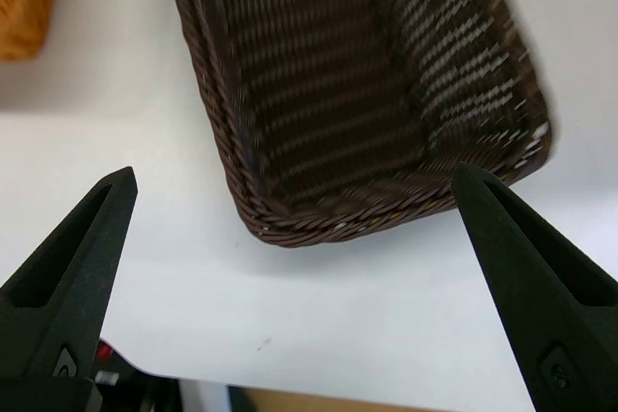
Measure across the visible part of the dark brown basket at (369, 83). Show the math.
Actual size ≈ 20.3 cm
Opposite edges: (208, 114), (515, 29)
Apparent size = sqrt((515 - 208)^2 + (114 - 29)^2) = 319 px
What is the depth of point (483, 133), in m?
0.281
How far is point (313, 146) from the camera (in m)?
0.343
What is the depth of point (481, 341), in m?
0.316
